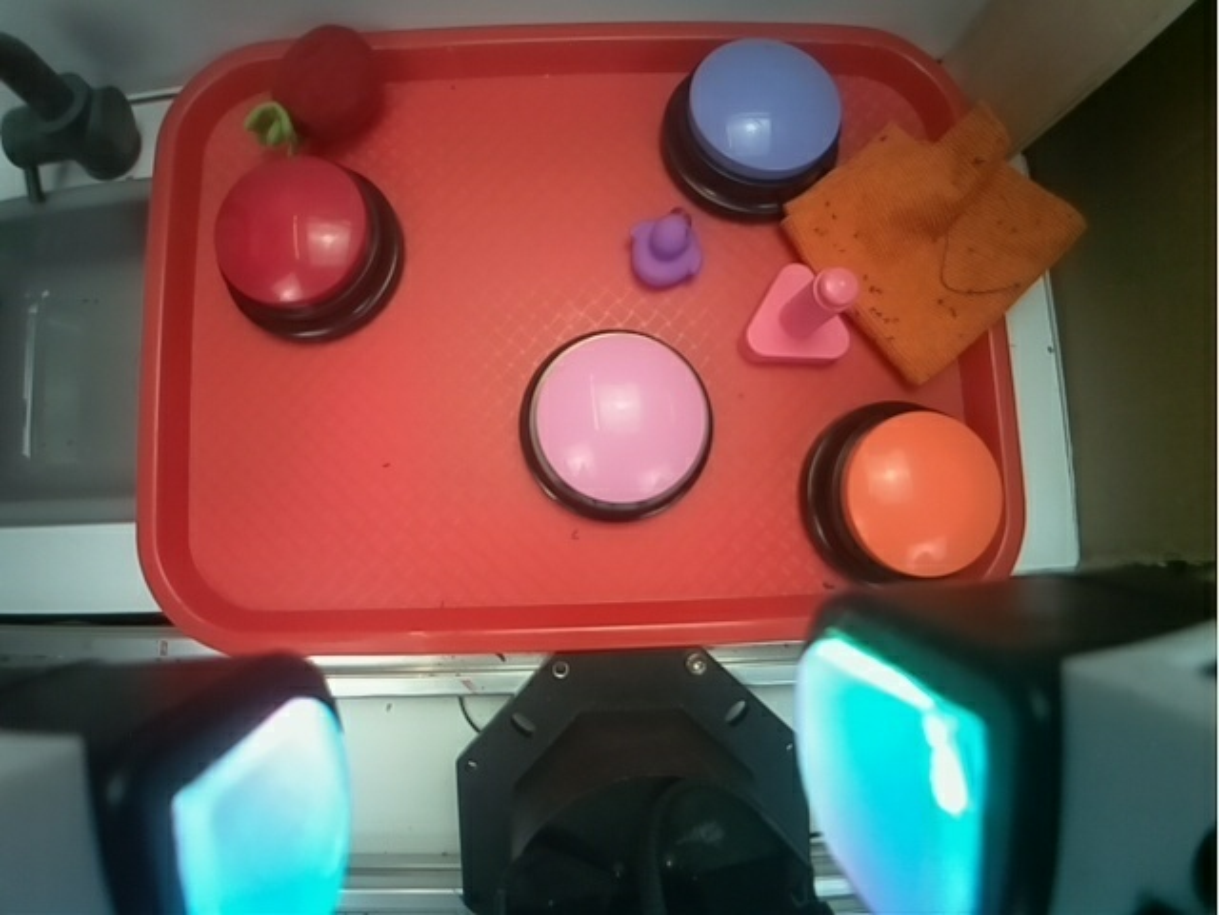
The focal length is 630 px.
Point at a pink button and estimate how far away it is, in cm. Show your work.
Location: (614, 422)
Endpoints: (617, 330), (617, 519)
Size in pixels = 519 - 330 = 189 px
True size ≈ 8.2 cm
Distance from the camera = focal length × true size / size in pixels = 630 × 8.2 / 189 = 27.3 cm
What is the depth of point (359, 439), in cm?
29.4
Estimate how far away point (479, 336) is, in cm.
29.9
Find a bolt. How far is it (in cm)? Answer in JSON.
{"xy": [810, 315], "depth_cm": 26.2}
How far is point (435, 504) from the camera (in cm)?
29.2
